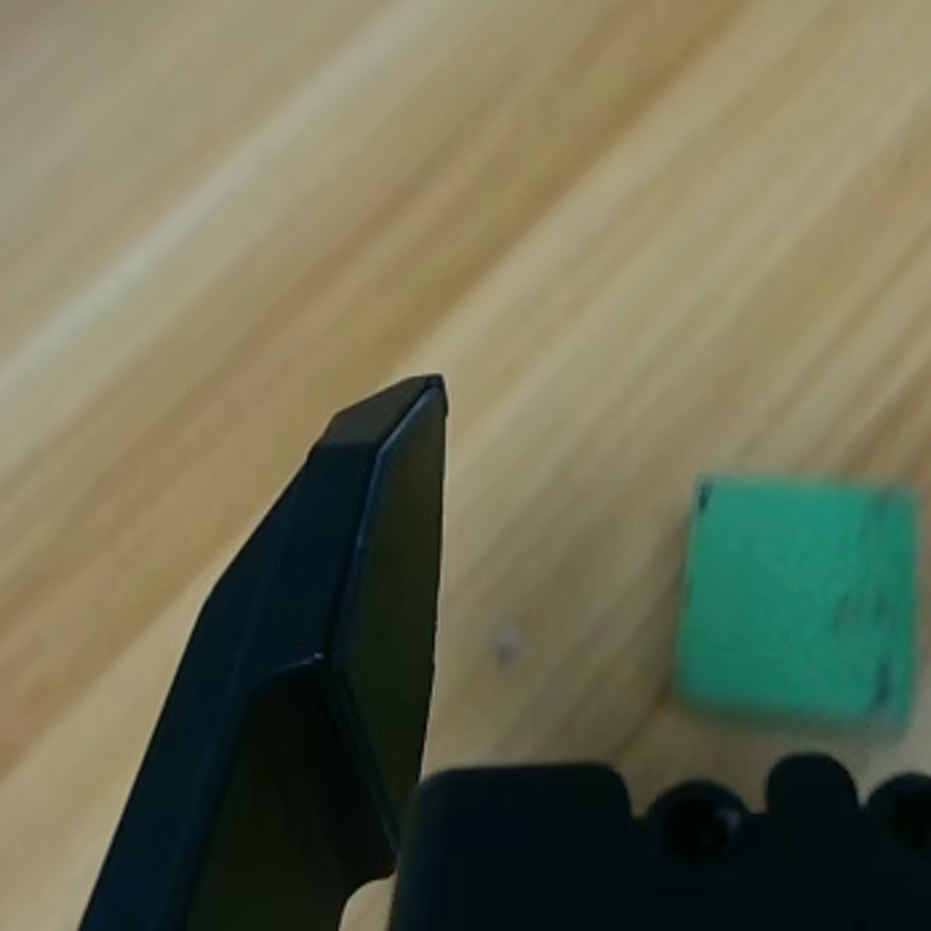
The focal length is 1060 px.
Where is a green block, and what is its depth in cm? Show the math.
Pixel: (801, 582)
Edges: (789, 719), (813, 480)
Size in the image = sqrt((813 - 789)**2 + (719 - 480)**2) = 240 px
Actual size ~ 4.7 cm
Distance from the camera = focal length * actual size / size in the image = 1060 * 4.7 / 240 = 20.8 cm
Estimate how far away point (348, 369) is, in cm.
26.1
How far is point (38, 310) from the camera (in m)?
0.280
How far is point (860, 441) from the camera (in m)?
0.234
